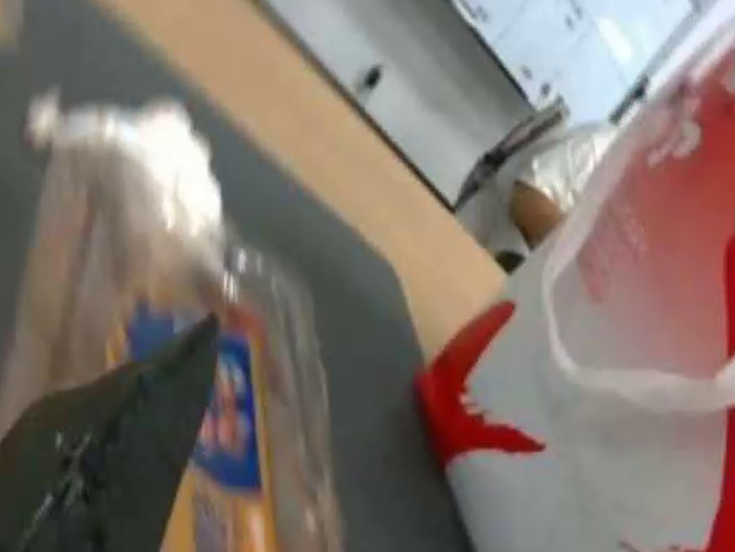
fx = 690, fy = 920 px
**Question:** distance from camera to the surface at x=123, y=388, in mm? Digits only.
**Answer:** 97

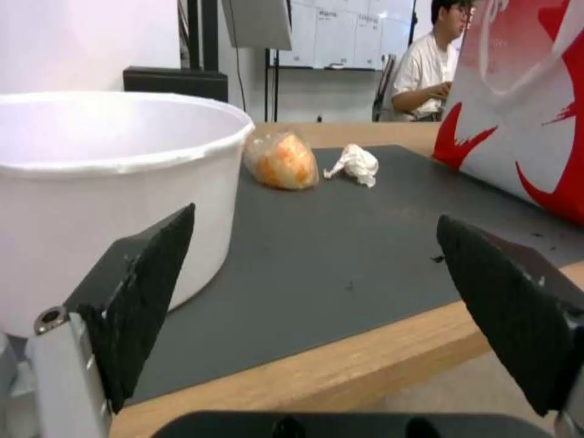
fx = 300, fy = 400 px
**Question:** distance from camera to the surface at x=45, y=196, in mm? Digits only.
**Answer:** 148

